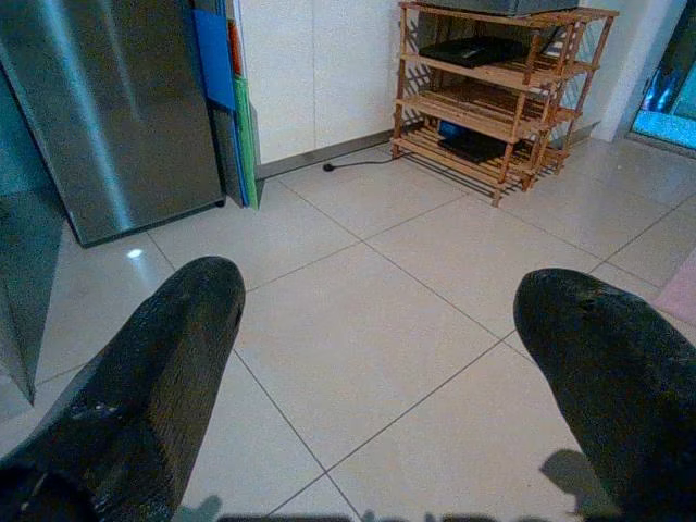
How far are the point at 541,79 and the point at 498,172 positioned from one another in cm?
35.1

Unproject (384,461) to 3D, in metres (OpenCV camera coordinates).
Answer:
(0.074, 0.401, 0.862)

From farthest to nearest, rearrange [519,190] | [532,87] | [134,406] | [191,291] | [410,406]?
[519,190]
[532,87]
[410,406]
[191,291]
[134,406]

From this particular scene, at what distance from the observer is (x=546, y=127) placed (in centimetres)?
156.8

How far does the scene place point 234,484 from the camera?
2.695ft

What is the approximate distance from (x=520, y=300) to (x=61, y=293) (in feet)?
4.385

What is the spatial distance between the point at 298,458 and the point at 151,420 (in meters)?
0.887

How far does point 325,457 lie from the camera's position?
0.867m

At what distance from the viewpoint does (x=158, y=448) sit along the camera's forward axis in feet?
0.205

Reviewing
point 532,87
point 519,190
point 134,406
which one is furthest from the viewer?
point 519,190

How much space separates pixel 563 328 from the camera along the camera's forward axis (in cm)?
8.5

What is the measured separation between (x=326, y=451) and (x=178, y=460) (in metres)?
0.879

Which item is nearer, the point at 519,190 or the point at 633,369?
the point at 633,369

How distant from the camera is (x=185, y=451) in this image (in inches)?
2.85

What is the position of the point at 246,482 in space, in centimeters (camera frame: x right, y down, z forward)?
(-18.7, 42.2, 82.5)

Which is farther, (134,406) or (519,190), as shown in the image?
(519,190)

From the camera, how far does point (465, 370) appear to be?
1.027m

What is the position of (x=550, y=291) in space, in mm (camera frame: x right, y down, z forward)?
(42, 7, 90)

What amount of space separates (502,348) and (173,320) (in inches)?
43.61

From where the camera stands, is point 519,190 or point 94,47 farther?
point 519,190

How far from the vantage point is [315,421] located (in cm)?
92.4

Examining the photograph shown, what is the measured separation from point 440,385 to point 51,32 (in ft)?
3.914

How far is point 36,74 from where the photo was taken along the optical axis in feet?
3.393
